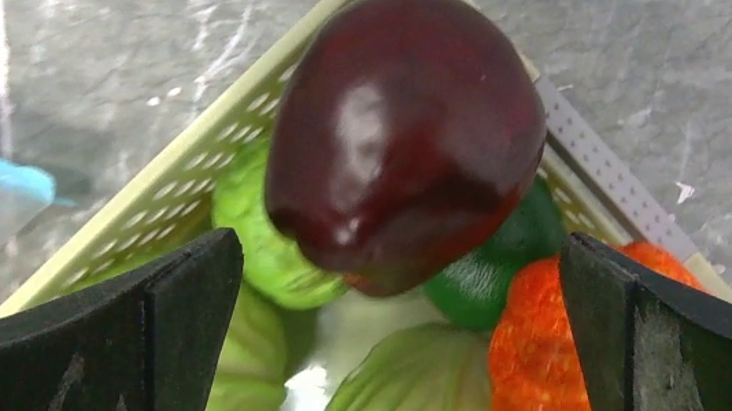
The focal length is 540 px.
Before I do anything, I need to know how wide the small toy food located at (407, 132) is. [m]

0.072

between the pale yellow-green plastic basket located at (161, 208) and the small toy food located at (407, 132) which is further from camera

pale yellow-green plastic basket

